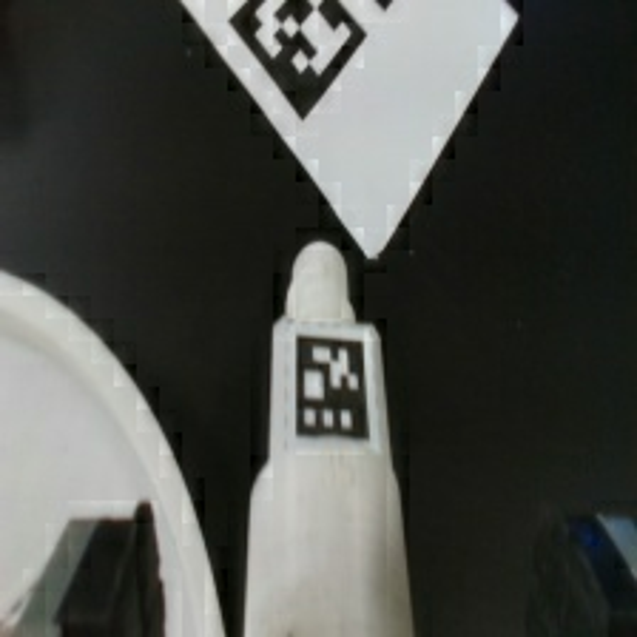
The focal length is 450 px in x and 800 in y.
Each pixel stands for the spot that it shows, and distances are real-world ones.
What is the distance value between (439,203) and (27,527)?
6.39 inches

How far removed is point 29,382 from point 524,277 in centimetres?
18.4

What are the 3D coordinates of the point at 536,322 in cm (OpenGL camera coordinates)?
(8.6, -0.2, -18.2)

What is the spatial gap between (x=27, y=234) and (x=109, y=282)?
0.032 metres

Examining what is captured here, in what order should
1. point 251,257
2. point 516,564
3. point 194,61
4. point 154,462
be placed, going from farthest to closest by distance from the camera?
point 194,61, point 251,257, point 516,564, point 154,462

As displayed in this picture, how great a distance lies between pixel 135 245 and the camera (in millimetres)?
167

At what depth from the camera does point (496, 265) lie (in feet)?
0.616

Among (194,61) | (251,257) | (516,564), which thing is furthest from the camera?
(194,61)

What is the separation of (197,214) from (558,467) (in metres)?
0.145

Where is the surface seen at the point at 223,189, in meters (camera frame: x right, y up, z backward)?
(-0.040, 0.028, -0.180)

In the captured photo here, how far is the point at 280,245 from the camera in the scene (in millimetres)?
176

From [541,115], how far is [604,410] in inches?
3.45

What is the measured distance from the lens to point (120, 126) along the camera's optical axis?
18.2 cm

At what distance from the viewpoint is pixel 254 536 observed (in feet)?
0.366

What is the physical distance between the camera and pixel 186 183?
178 mm

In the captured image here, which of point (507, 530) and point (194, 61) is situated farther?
point (194, 61)

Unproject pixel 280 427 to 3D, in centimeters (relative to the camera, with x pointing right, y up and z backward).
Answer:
(-1.1, -1.7, -11.6)

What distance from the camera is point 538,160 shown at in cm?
20.9

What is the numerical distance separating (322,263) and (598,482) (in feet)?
0.364

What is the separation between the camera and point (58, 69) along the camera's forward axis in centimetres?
18.7

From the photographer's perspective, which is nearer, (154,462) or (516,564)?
(154,462)

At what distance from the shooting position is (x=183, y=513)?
122mm

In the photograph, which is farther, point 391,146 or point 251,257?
point 391,146
